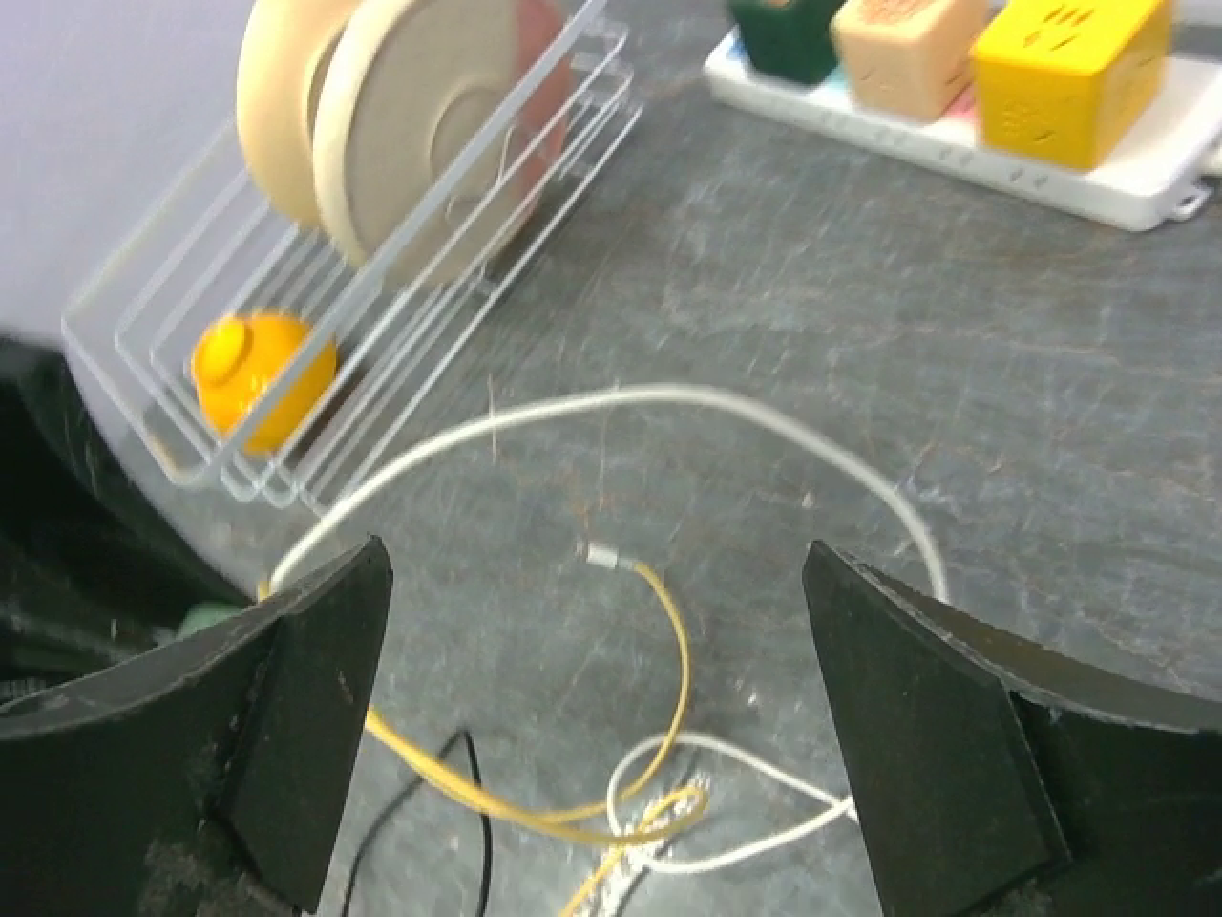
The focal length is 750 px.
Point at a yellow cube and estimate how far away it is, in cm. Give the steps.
Pixel: (1066, 67)
Edges: (976, 85), (1159, 85)
Size in the image = 1159 - 976 = 183 px
Actual size ≈ 8.1 cm
Distance from the camera = focal length * actual size / size in the image = 750 * 8.1 / 183 = 33.2 cm
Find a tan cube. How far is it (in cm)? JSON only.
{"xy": [905, 48], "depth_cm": 36.6}
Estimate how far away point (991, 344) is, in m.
0.366
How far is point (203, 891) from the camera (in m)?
0.082
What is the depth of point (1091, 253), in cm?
36.4
